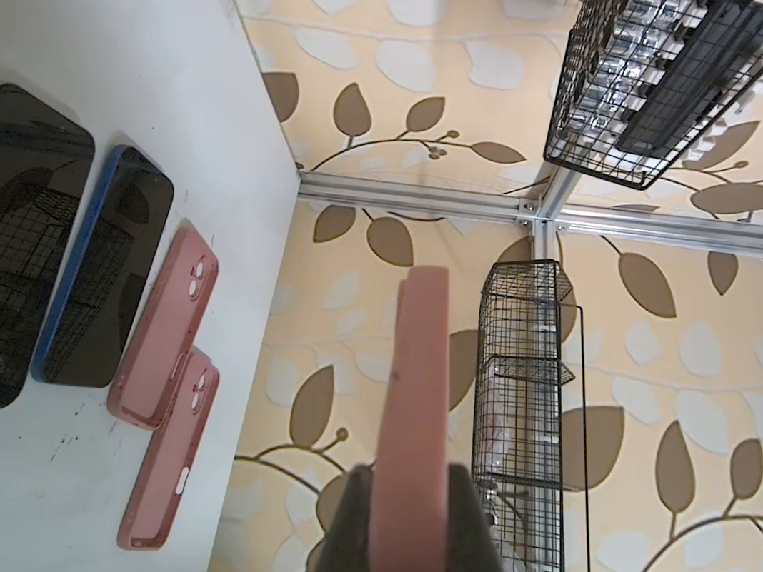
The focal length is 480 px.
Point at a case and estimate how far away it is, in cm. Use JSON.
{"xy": [418, 373], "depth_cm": 8.6}
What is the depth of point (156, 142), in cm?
37.1
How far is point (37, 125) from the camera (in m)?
0.248
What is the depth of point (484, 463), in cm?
55.2
